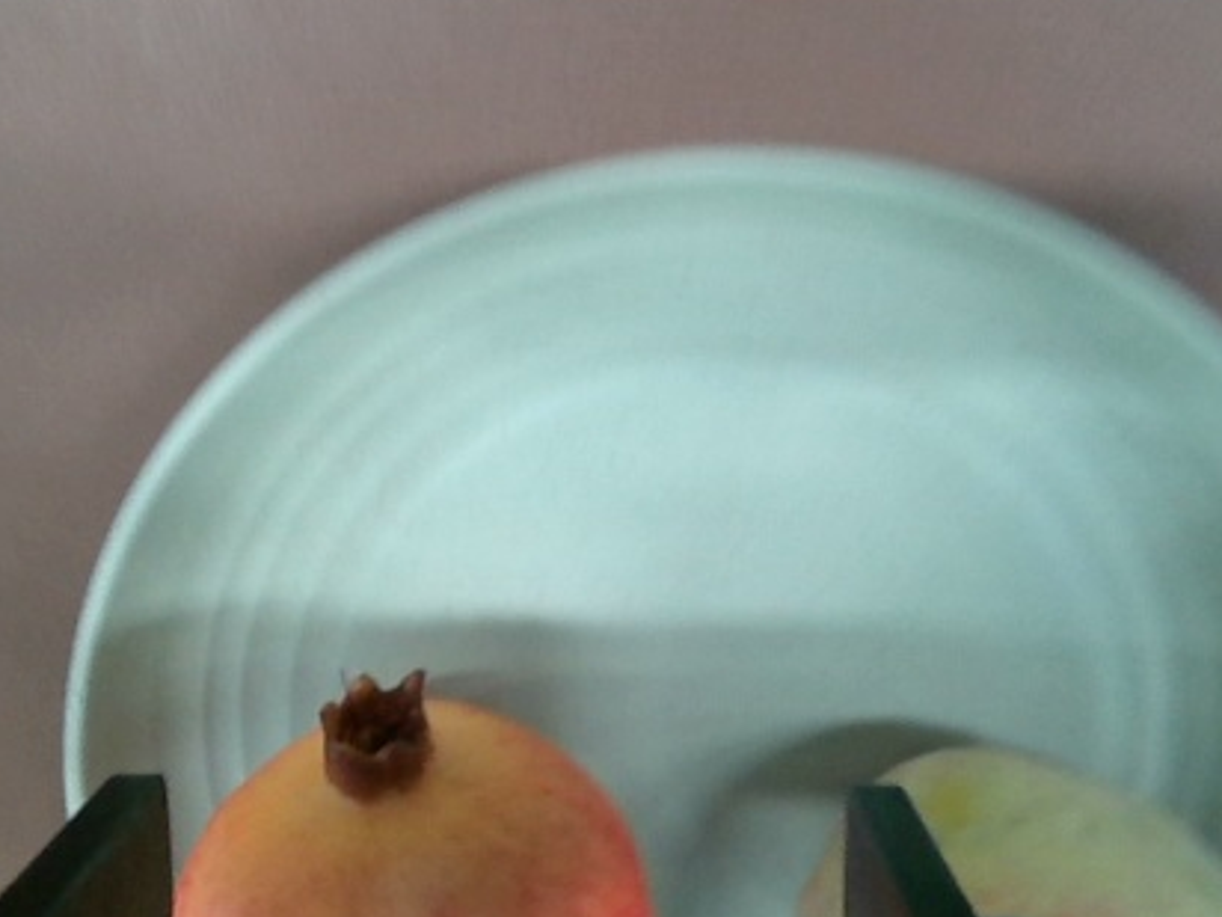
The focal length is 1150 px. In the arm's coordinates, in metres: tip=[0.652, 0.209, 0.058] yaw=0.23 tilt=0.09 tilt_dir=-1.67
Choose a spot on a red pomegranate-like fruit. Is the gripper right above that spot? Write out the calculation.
Red pomegranate-like fruit: pixel (413, 909)
Where the gripper would land: (524, 769)
Offset right in the image ≈ -0.014 m
Offset up in the image ≈ -0.009 m
Image right, in the arm's axes = (cos(yaw), sin(yaw)) = (cos(0.23), sin(0.23)) = (0.974, 0.228)
Image up, in the arm's axes = (-sin(yaw), cos(yaw)) = (-0.228, 0.974)
Move = offset right · image right + offset up · image up = -0.014 · (0.974, 0.228) + (-0.009) · (-0.228, 0.974) = (-0.012, -0.012) m
Goal = tip + move = (0.652, 0.209) + (-0.012, -0.012) = (0.640, 0.197) m
Distance to move = √((-0.012)² + (-0.012)²) = 0.017 m
Lined up (within 0.02 m)? 0.017 < 0.02, so yes
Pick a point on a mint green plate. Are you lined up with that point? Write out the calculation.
Mint green plate: pixel (760, 470)
Where the gripper would land: (524, 769)
Offset right in the image ≈ 0.040 m
Offset up in the image ≈ 0.034 m
Image right, in the arm's axes = (cos(yaw), sin(yaw)) = (cos(0.23), sin(0.23)) = (0.974, 0.228)
Image up, in the arm's axes = (-sin(yaw), cos(yaw)) = (-0.228, 0.974)
Move = offset right · image right + offset up · image up = 0.040 · (0.974, 0.228) + 0.034 · (-0.228, 0.974) = (0.031, 0.042) m
Goal = tip + move = (0.652, 0.209) + (0.031, 0.042) = (0.683, 0.251) m
Distance to move = √(0.031² + 0.042²) = 0.052 m
Lined up (within 0.02 m)? 0.052 ≥ 0.02, so no
